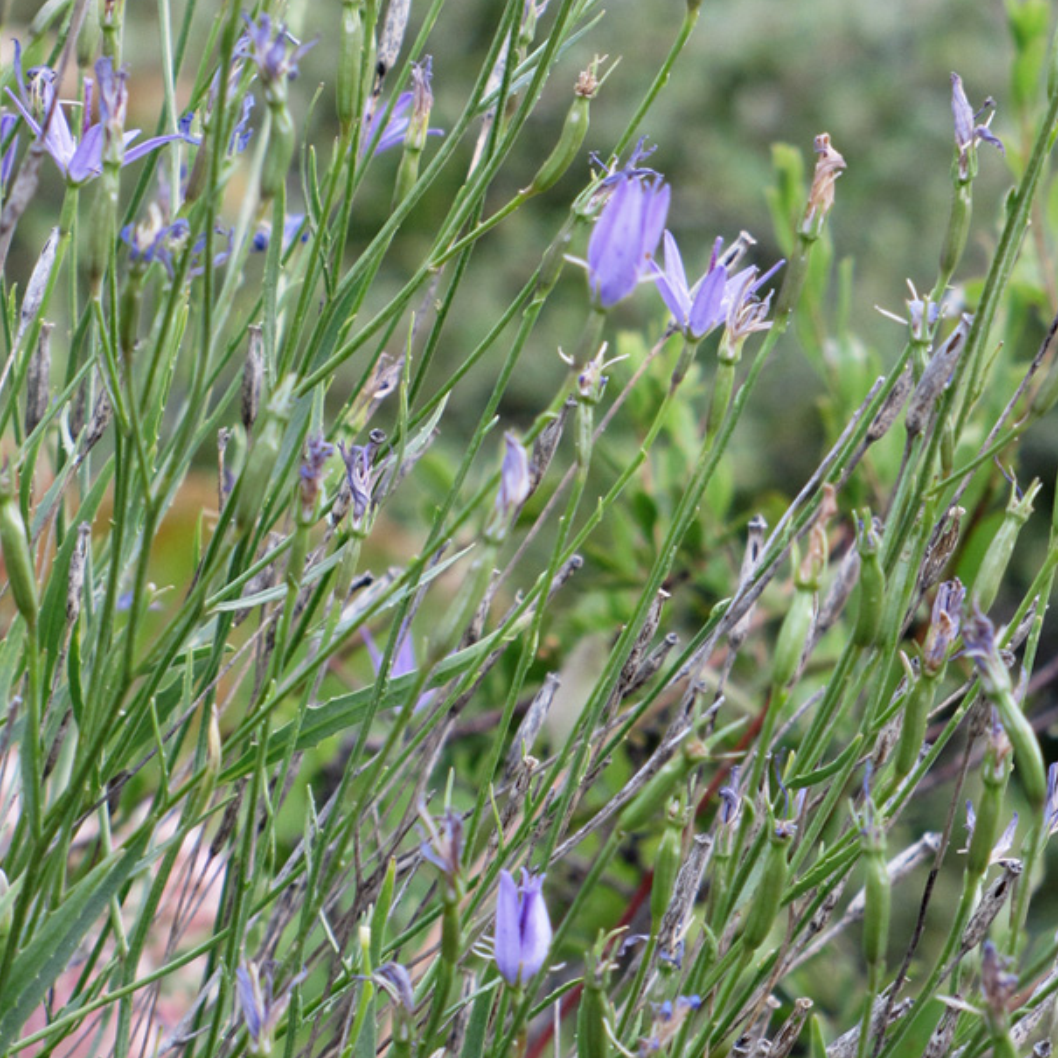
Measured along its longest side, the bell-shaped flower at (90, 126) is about 2 centimetres.
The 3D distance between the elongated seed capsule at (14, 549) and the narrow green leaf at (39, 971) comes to 5 centimetres.
